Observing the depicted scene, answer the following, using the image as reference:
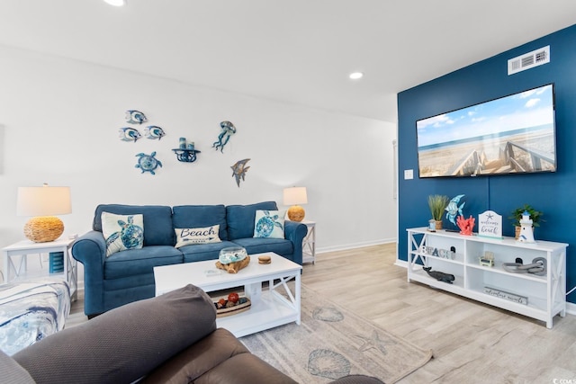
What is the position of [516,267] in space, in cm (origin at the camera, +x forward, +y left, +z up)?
(236, -198, -65)

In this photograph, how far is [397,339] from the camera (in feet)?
6.39

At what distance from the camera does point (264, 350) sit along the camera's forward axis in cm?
183

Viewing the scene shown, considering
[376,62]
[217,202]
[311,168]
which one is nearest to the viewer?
[376,62]

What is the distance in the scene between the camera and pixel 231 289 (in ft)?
9.78

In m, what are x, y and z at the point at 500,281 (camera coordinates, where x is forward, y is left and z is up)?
(2.73, -2.13, -0.89)

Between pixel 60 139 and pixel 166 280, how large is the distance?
226cm

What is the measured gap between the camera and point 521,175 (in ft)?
8.70

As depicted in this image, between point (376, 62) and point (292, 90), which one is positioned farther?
point (292, 90)

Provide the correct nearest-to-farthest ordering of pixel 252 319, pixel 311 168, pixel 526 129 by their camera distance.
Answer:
pixel 252 319 → pixel 526 129 → pixel 311 168

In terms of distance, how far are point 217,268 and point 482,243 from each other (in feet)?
8.66

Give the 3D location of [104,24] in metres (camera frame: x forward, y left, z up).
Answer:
(2.33, 1.57, 1.43)

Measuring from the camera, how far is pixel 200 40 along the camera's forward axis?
2.57m

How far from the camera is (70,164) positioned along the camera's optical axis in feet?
9.84

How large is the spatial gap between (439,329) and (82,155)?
153 inches

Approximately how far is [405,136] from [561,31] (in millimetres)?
1734

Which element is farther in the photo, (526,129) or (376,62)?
(376,62)

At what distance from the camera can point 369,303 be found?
2.58m

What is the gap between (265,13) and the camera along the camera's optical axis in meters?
2.19

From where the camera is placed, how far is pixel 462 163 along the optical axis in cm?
303

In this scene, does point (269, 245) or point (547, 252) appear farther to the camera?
point (269, 245)

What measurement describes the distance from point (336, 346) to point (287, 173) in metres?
2.87

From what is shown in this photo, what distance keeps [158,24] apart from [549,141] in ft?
11.5
